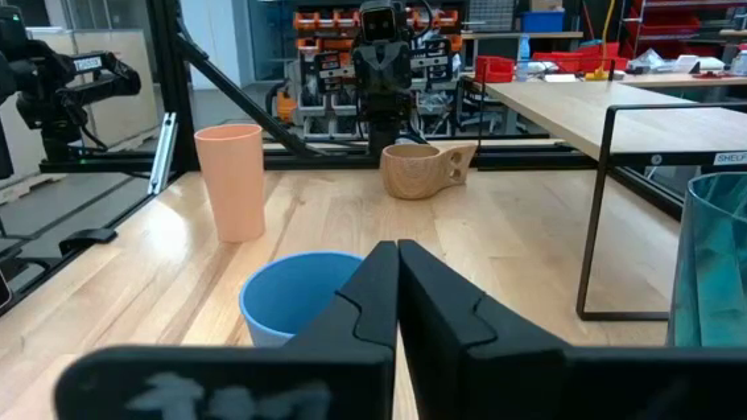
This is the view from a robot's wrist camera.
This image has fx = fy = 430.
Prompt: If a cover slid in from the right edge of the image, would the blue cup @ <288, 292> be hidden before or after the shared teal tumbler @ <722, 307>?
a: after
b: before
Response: a

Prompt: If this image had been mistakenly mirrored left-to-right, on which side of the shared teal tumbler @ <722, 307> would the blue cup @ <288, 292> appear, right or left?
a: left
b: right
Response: b

